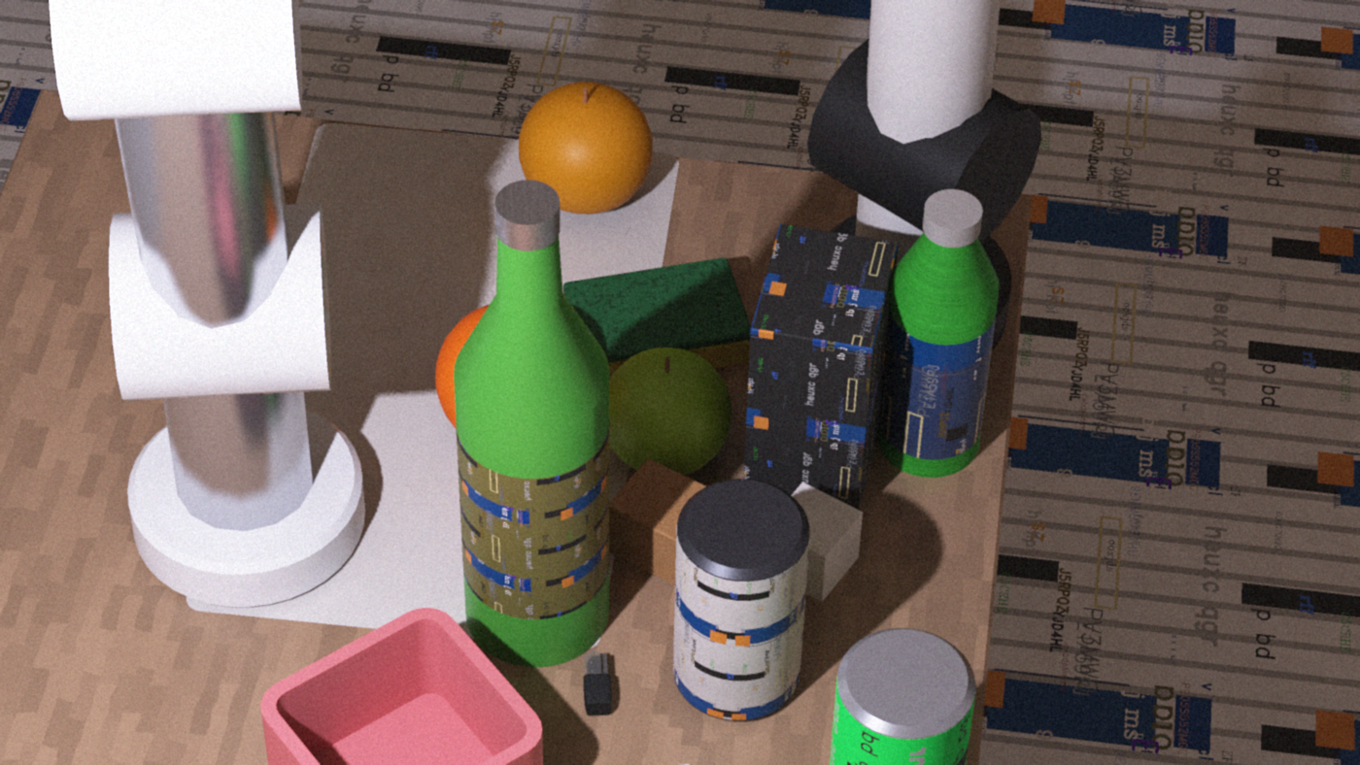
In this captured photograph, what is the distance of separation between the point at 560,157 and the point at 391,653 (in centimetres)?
36.4

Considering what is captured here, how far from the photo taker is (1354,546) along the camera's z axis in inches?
108.04

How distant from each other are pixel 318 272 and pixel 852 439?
0.312 metres

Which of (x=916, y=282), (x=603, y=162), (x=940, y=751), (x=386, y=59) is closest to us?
(x=940, y=751)

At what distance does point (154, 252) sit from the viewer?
61.64 inches

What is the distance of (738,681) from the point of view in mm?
1658

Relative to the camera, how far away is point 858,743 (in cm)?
155.4

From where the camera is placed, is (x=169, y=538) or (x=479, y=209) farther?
(x=479, y=209)

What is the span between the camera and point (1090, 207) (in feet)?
9.894

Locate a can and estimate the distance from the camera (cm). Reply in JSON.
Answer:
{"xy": [739, 598], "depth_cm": 160.9}

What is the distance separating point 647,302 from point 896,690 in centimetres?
37.9

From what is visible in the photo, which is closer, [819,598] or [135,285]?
[135,285]

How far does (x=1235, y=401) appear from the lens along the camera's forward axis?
2.854m

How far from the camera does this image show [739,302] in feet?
6.086

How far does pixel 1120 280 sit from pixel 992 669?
467 mm

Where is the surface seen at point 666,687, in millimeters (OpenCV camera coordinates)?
(-7, 159, 1701)

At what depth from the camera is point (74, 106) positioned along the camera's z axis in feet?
4.708

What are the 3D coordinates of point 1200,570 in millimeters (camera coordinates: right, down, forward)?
(433, 156, 2724)
